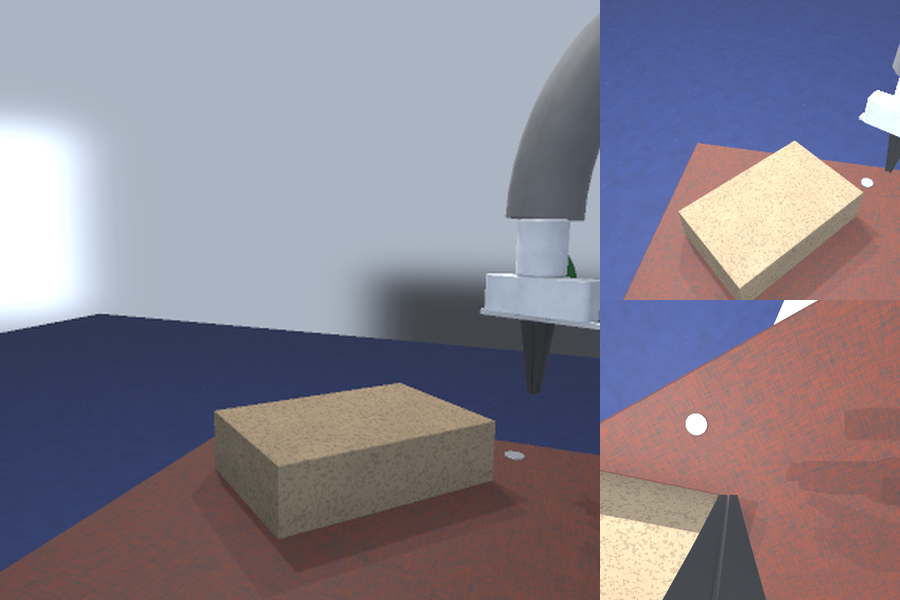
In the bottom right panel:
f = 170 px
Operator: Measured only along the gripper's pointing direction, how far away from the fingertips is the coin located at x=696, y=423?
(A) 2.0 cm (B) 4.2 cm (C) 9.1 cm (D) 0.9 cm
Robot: C
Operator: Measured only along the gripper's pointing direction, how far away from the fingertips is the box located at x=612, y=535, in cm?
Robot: 2.5 cm
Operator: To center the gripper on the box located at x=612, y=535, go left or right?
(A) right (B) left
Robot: B
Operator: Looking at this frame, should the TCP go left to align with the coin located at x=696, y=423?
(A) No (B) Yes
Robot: B
